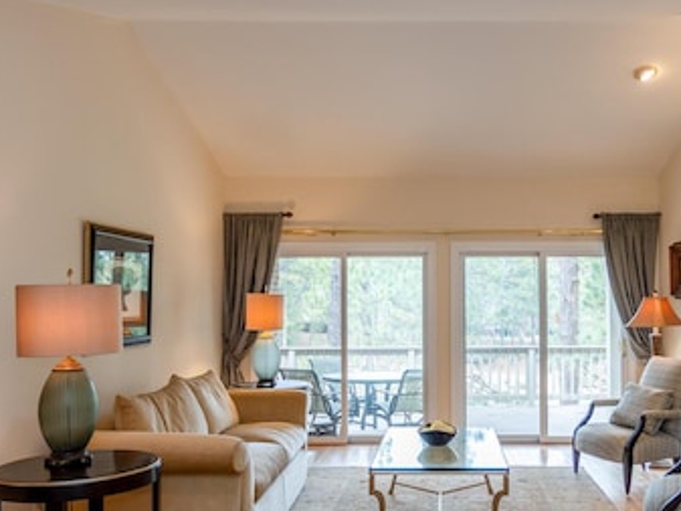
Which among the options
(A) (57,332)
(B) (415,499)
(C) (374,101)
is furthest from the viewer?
(C) (374,101)

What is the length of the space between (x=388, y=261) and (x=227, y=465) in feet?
11.1

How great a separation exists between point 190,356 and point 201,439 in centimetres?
226

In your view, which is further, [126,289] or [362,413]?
[362,413]

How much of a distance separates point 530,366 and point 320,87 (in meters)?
3.20

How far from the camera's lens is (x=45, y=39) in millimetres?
3823

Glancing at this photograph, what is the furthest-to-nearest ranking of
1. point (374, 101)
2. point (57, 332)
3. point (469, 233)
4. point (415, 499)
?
point (469, 233) → point (374, 101) → point (415, 499) → point (57, 332)

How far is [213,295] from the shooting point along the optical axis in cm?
627

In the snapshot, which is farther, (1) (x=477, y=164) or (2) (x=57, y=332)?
(1) (x=477, y=164)

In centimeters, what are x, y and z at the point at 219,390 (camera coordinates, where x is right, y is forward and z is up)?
(-86, 499, -98)

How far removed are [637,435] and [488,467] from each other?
1450 millimetres

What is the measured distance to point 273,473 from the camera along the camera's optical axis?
400cm

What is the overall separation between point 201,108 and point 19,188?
2.23m

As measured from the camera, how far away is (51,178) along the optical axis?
151 inches

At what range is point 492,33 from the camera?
4508 millimetres

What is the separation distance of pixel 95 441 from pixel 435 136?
11.6 ft

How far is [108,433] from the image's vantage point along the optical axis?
365cm

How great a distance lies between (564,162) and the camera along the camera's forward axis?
597cm

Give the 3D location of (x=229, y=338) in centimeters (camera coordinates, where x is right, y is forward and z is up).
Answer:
(-101, 641, -78)

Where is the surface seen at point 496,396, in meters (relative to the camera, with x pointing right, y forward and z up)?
(1.49, 6.26, -1.35)

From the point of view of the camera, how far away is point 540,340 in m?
6.22

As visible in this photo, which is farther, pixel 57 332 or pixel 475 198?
pixel 475 198

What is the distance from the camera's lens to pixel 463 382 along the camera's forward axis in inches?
246
